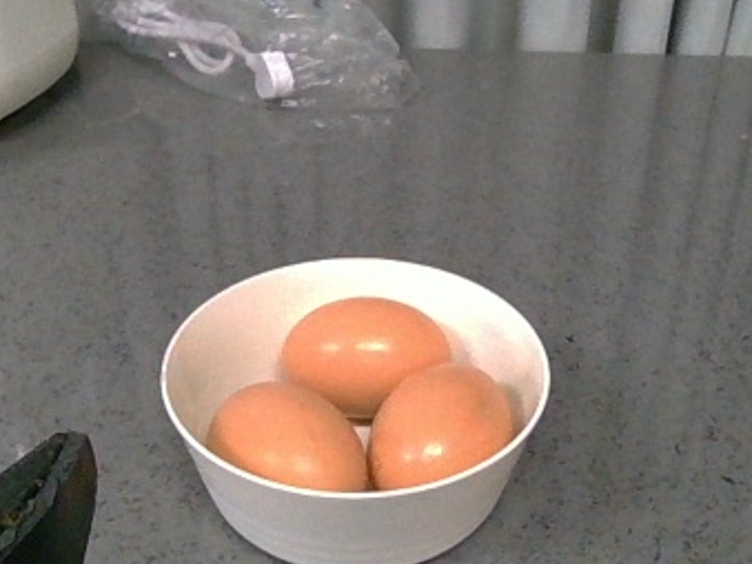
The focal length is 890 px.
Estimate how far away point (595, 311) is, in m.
0.385
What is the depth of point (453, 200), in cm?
48.1
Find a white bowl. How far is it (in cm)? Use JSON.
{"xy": [225, 347], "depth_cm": 29.8}
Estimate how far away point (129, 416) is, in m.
0.325
